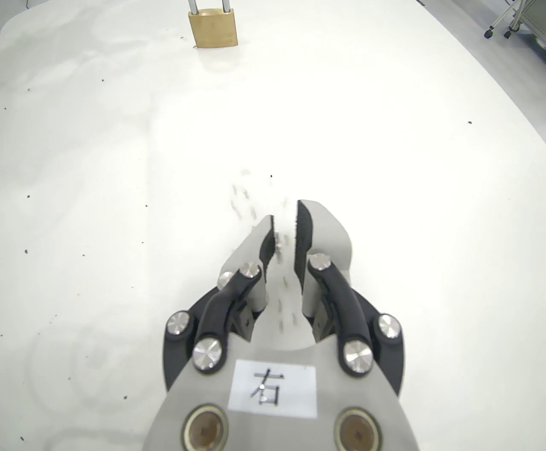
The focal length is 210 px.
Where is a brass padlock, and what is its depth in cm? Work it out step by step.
Pixel: (212, 28)
Opposite edges: (190, 24), (235, 22)
Span in pixels = √((235 - 190)² + (24 - 22)²) = 45 px
Physical span ≈ 4.6 cm
Depth = focal length × physical span / span in pixels = 210 × 4.6 / 45 = 21.5 cm
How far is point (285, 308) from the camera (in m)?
0.134
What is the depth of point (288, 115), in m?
0.189
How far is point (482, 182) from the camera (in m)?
0.176
